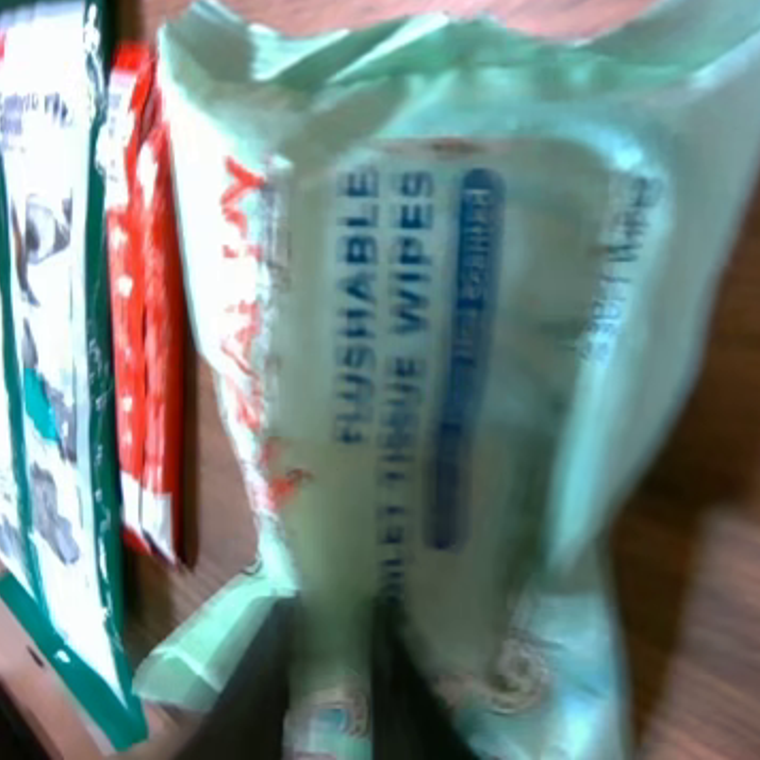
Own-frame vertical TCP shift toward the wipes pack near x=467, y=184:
up
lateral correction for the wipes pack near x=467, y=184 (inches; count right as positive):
0.6
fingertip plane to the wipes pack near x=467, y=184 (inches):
0.3
